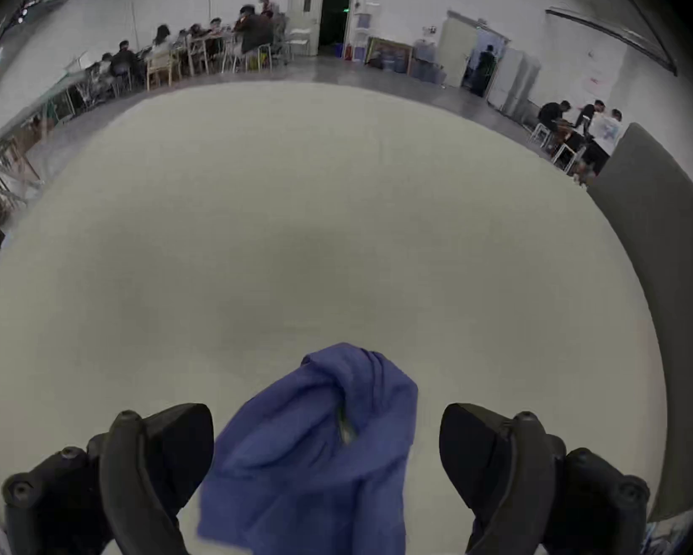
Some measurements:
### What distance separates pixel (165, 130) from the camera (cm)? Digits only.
38.4

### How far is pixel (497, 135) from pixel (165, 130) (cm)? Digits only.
99.5

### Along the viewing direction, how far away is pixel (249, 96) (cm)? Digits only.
48.6

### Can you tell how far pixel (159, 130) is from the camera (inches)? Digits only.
15.0

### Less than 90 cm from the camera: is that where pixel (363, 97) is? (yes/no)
yes

